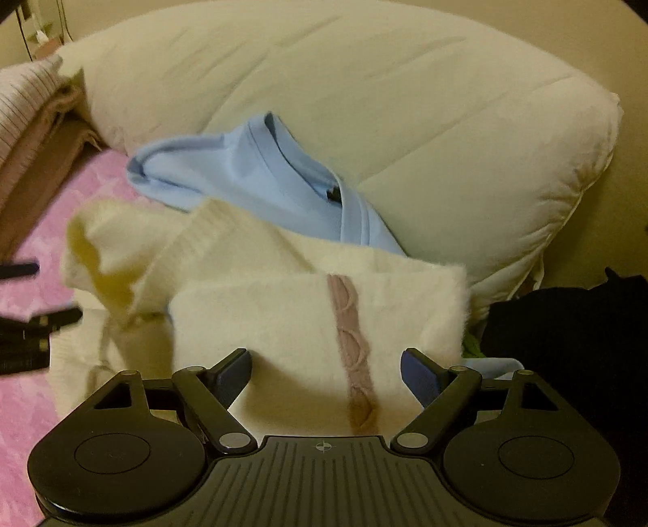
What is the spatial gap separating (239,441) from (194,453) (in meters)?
0.011

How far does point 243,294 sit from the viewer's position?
17.5cm

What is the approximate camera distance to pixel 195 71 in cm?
27.8

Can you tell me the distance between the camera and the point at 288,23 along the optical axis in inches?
8.51

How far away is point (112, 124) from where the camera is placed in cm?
42.7

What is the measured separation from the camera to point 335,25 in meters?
0.203

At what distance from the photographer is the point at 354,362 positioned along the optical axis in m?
0.166

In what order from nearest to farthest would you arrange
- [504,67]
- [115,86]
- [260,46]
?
[504,67], [260,46], [115,86]

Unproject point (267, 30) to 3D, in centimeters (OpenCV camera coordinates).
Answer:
(-5.9, -25.6, 22.6)

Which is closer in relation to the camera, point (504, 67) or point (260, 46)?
point (504, 67)

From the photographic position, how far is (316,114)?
0.251 meters

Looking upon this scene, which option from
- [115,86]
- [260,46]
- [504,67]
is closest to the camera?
[504,67]

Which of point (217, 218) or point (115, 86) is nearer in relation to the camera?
point (217, 218)

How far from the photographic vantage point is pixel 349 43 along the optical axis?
0.207m

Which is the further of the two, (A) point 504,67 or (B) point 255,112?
(B) point 255,112

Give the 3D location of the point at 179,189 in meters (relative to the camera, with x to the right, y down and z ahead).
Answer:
(-0.147, -0.092, 0.269)

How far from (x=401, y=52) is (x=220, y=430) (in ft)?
0.911

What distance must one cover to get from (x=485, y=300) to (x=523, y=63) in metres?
0.262

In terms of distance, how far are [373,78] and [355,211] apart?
0.398 feet

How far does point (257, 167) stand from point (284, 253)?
0.396 ft

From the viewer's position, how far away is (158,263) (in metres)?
0.187

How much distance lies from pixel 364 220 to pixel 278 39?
0.205 metres

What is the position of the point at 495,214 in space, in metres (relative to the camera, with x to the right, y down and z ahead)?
(0.151, -0.060, 0.234)
